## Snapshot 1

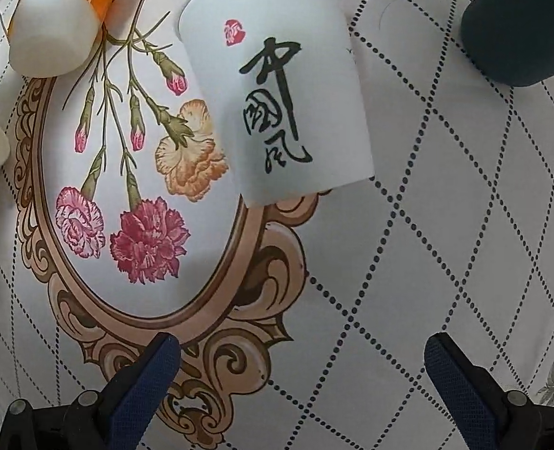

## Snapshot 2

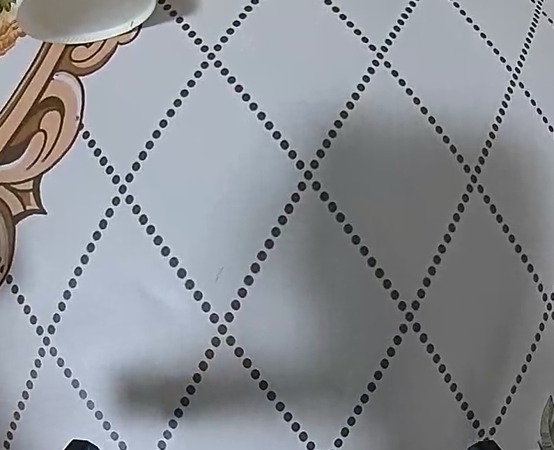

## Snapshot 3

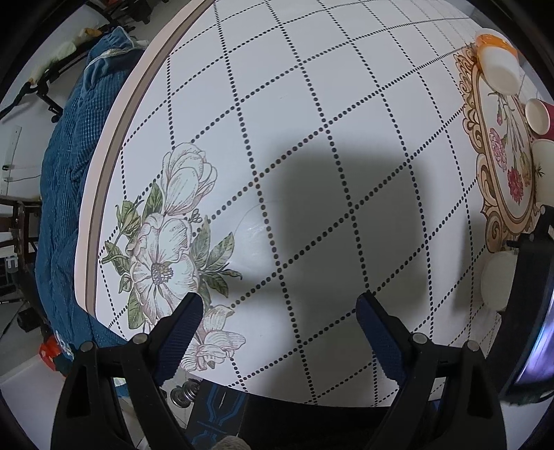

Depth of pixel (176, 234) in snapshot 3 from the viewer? Around 16.6 cm
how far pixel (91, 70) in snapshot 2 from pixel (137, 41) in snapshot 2 Around 2.5 cm
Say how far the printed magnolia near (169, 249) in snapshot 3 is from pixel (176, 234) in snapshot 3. Around 1.5 cm
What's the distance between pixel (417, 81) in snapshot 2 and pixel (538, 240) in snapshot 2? Around 10.2 cm
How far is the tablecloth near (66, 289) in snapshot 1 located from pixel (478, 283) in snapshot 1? Around 32.4 cm
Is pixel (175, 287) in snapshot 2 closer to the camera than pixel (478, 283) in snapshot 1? Yes
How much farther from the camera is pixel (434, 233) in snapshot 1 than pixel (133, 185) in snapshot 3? 2.5 cm
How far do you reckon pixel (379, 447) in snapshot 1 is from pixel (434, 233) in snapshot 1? Around 19.5 cm
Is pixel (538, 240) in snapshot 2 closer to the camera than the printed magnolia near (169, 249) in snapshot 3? No
